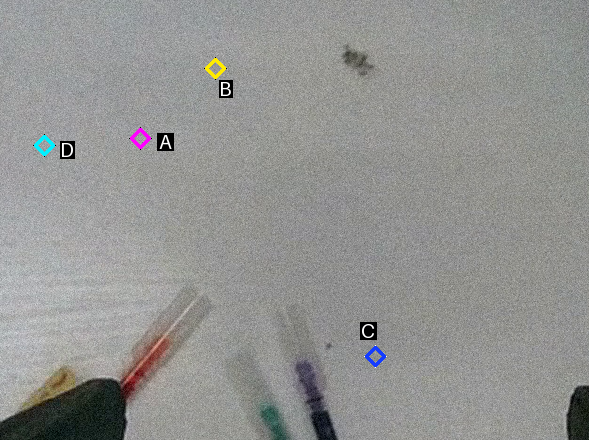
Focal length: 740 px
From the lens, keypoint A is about 39.7cm away.
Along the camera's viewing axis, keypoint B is 42.0cm out.
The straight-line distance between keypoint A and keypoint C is 16.6cm.
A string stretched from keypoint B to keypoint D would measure 9.9cm.
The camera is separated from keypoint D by 38.7cm.
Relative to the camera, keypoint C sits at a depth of 37.3cm.
